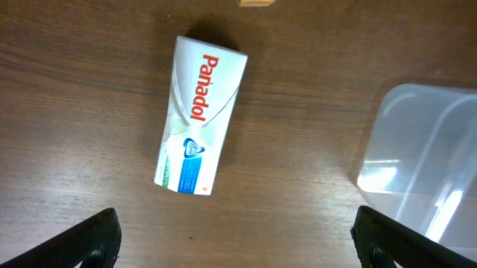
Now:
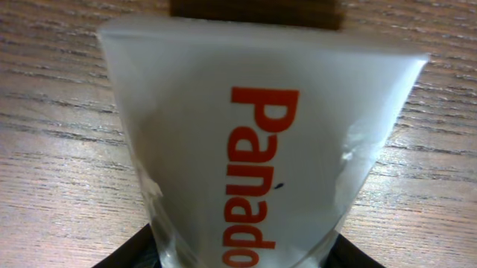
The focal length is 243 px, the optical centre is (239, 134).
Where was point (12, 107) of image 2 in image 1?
[110, 79]
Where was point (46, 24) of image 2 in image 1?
[130, 49]
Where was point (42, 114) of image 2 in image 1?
[121, 81]
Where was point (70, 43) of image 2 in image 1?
[136, 54]
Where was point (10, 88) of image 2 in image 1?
[112, 71]
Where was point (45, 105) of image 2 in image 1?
[123, 77]
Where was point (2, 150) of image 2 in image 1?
[101, 98]
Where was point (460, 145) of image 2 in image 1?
[280, 90]
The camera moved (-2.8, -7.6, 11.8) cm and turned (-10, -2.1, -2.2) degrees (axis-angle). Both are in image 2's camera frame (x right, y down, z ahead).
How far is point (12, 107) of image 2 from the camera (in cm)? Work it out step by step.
In image 1: (110, 79)
Lens distortion: small
With the camera's turn undone = (110, 79) rotated by (10, 2.1, 2.2) degrees = (117, 29)
Disparity in x = 117 - 12 = 105 px
Pixels from centre = 117 - 239 = -122 px
Depth = (focal length × move right - pixels from centre × move ahead) / disparity = (243 × (-2.8) - (-122) × 11.8) / 105 = (-680.4 - (-1439.6)) / 105 = 759.2 / 105 = 7.2 cm
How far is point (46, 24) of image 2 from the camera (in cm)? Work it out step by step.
In image 1: (130, 49)
Lens distortion: small
With the camera's turn undone = (130, 49) rotated by (10, 2.1, 2.2) degrees = (136, -5)
Disparity in x = 136 - 46 = 90 px
Pixels from centre = 136 - 239 = -103 px
Depth = (focal length × move right - pixels from centre × move ahead) / disparity = (243 × (-2.8) - (-103) × 11.8) / 90 = (-680.4 - (-1215.4)) / 90 = 535 / 90 = 5.9 cm
